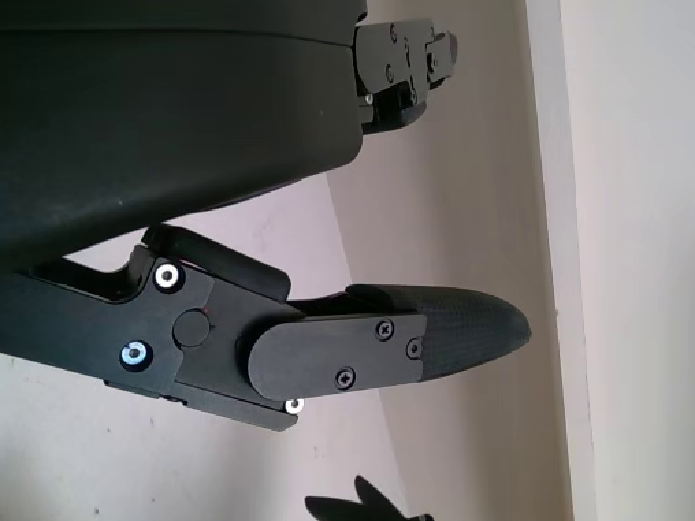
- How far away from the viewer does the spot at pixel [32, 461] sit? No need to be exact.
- 20 cm.
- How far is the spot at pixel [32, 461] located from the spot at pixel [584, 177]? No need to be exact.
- 47 cm.
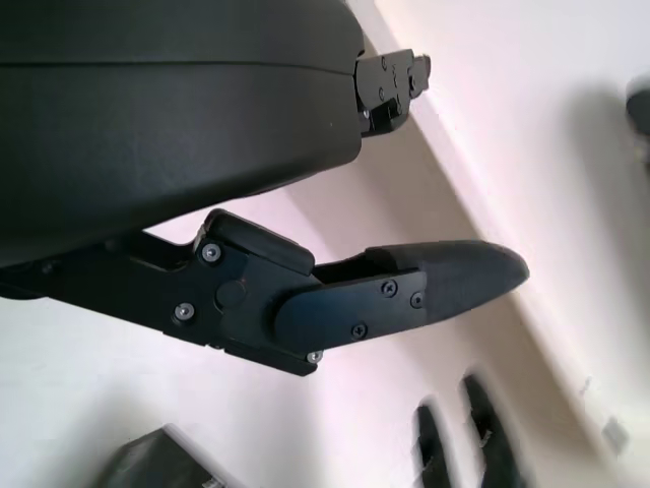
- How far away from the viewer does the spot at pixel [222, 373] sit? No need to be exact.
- 32 cm.
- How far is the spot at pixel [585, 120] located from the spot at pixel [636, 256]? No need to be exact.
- 27 cm.
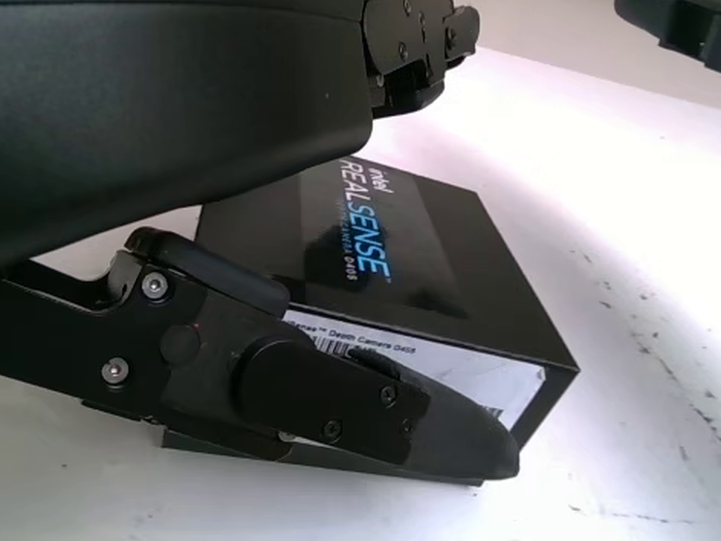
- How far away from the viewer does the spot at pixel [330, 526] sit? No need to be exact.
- 15 cm.
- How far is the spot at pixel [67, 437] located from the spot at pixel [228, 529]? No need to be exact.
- 5 cm.
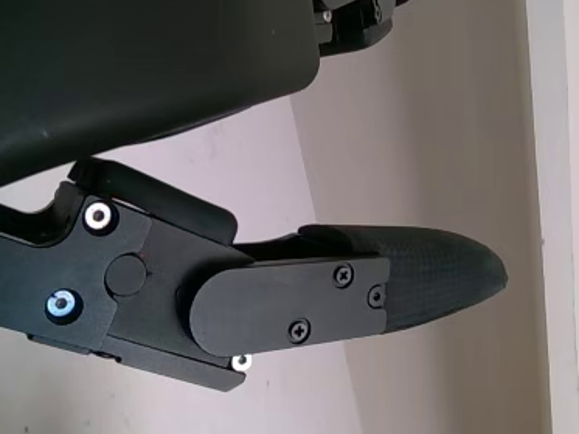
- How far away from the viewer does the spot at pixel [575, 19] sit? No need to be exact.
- 47 cm.
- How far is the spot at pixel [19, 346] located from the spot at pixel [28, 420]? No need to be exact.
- 3 cm.
